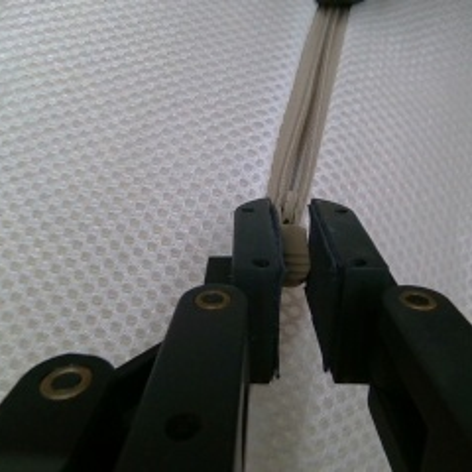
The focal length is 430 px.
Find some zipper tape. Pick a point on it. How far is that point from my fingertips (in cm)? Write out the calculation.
Where the fingertips would meet: pixel (299, 243), depth ≈ 11.2 cm
Zipper tape: pixel (313, 97), depth ≈ 16.0 cm
Ahead = object depth − fingertip depth = 16.0 − 11.2 = 4.8 cm
Right of the fingertips ≈ 1.0 cm
Down from the fingertips ≈ -5.4 cm
Straight-line distance = √(ahead² + right² + down²) = √(4.8² + 1.0² + (-5.4)²) = 7.3 cm
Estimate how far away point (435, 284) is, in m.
0.15
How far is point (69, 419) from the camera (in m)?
0.05
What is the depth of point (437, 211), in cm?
15.6
